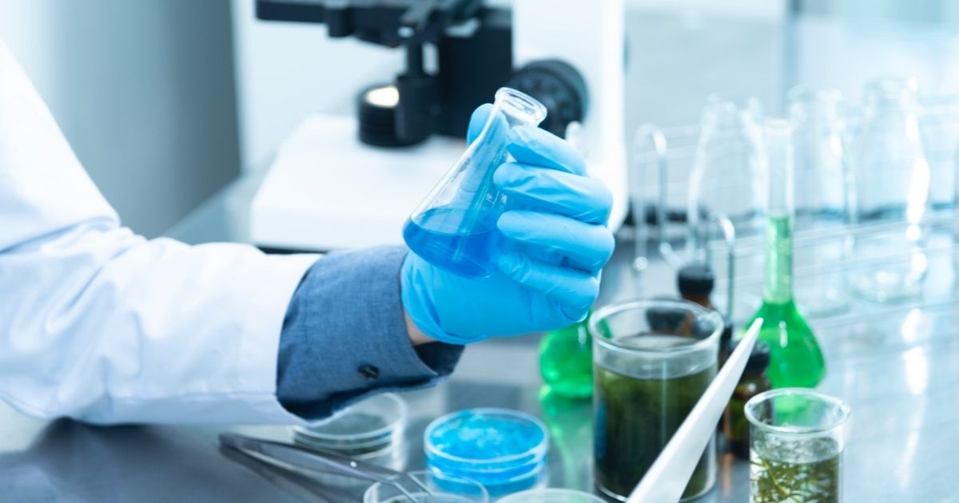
1. In this image, which is closer: the conical flask held in hand at pixel (471, 196) or the grey shirt cuff?
The conical flask held in hand
2. In this image, which is closer: the erlenmeyer flask at pixel (821, 200) or the blue latex glove?
The blue latex glove
3. I need the width of the blue latex glove. Roughly is fine.
Approximately 111 mm
4. How far does the conical flask held in hand at pixel (471, 196) extend at its longest? Roughly is fine.
Approximately 100 mm
5. At what distance from the camera does the glass flask on rack at pixel (778, 278) appear? Roughly is fine.
Approximately 1127 mm
6. Give your best guess for how wide the grey shirt cuff is. Roughly is fine.
Approximately 96 mm
